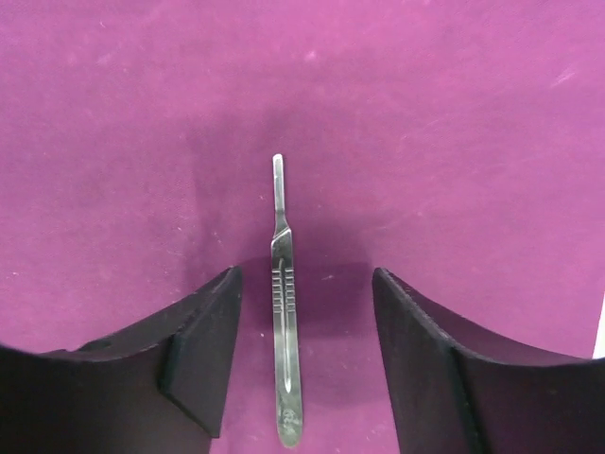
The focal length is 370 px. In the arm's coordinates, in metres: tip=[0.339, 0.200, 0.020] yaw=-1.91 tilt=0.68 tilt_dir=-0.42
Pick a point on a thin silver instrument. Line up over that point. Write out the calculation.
Thin silver instrument: pixel (282, 264)
Where the gripper would land: (305, 272)
Offset right in the image ≈ -0.010 m
Offset up in the image ≈ 0.004 m
Image right, in the arm's axes = (cos(yaw), sin(yaw)) = (cos(-1.91), sin(-1.91)) = (-0.333, -0.943)
Image up, in the arm's axes = (-sin(yaw), cos(yaw)) = (0.943, -0.333)
Move = offset right × image right + offset up × image up = -0.010 × (-0.333, -0.943) + 0.004 × (0.943, -0.333) = (0.007, 0.008) m
Goal = tip + move = (0.339, 0.200) + (0.007, 0.008) = (0.346, 0.208) m
Distance to move = √(0.007² + 0.008²) = 0.011 m
Lined up to begin with (within 0.02 m)? 0.011 < 0.02, so yes
